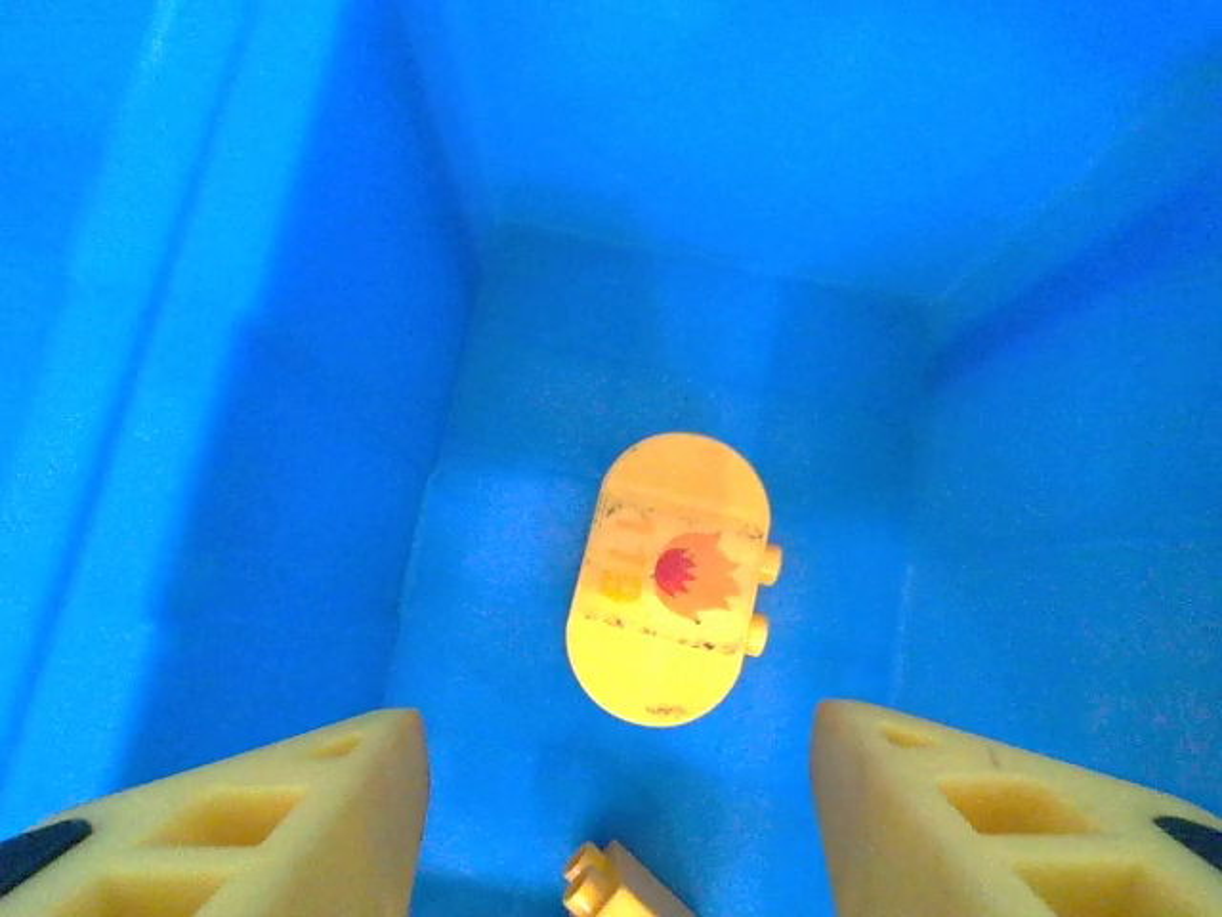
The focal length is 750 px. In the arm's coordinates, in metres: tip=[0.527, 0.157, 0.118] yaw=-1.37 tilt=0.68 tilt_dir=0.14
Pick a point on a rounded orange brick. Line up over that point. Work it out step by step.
Rounded orange brick: at (669, 575)
Where the gripper would land: (606, 703)
Gap right in the picture ≈ 0.013 m
Gap up in the picture ≈ 0.026 m
Picture right, in the arm's axes = (cos(yaw), sin(yaw)) = (cos(-1.37), sin(-1.37)) = (0.199, -0.980)
Picture up, in the arm's axes = (-sin(yaw), cos(yaw)) = (0.980, 0.199)
Move = gap right × picture right + gap up × picture up = 0.013 × (0.199, -0.980) + 0.026 × (0.980, 0.199) = (0.028, -0.008) m
Goal = tip + move = (0.527, 0.157) + (0.028, -0.008) = (0.555, 0.149) m
Length of the move = √(0.028² + (-0.008)²) = 0.029 m
Lined up before moving (within 0.02 m)? 0.029 ≥ 0.02, so no
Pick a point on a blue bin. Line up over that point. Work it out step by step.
Blue bin: at (289, 383)
Where the gripper would land: (606, 703)
Gap right in the picture ≈ -0.046 m
Gap up in the picture ≈ 0.048 m
Picture right, in the arm's axes = (cos(yaw), sin(yaw)) = (cos(-1.37), sin(-1.37)) = (0.199, -0.980)
Picture up, in the arm's axes = (-sin(yaw), cos(yaw)) = (0.980, 0.199)
Move = gap right × picture right + gap up × picture up = -0.046 × (0.199, -0.980) + 0.048 × (0.980, 0.199) = (0.038, 0.055) m
Goal = tip + move = (0.527, 0.157) + (0.038, 0.055) = (0.565, 0.212) m
Length of the move = √(0.038² + 0.055²) = 0.067 m
Lined up before moving (within 0.02 m)? 0.067 ≥ 0.02, so no
